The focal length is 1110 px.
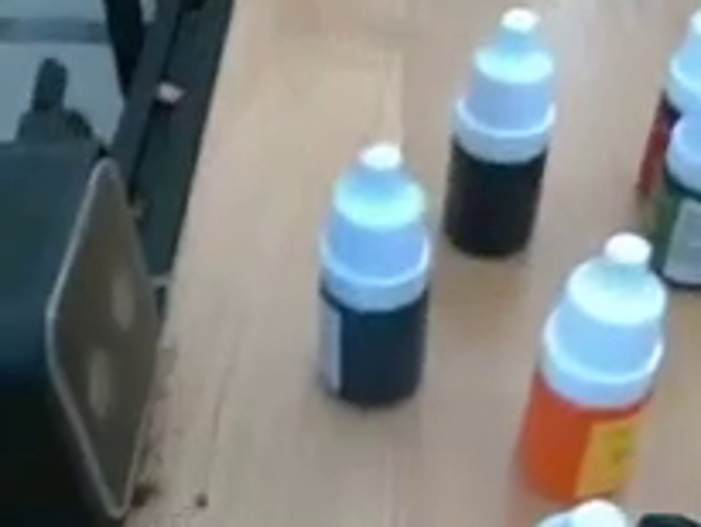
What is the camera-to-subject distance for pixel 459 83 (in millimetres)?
274

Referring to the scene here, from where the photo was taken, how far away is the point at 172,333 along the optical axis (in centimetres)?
21.0

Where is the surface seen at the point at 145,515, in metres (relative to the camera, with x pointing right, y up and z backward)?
(-0.034, -0.042, -0.180)

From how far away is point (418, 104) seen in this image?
0.267m

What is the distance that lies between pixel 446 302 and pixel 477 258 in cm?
1.5

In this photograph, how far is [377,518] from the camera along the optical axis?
18.1cm

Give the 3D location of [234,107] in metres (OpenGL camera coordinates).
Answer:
(-0.028, 0.036, -0.266)

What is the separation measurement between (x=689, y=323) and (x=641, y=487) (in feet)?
0.139

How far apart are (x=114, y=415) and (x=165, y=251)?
6.9 centimetres

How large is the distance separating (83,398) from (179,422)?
4.5 cm

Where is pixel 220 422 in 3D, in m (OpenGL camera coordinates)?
(-0.023, -0.028, -0.195)

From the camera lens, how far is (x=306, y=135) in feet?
0.847

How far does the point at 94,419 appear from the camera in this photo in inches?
6.06

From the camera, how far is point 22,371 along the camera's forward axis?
139 millimetres

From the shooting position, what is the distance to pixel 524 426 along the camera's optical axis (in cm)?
18.4

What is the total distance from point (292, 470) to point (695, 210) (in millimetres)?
89

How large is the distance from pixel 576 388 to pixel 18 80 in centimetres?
175.0

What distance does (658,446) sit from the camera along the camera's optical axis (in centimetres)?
19.3
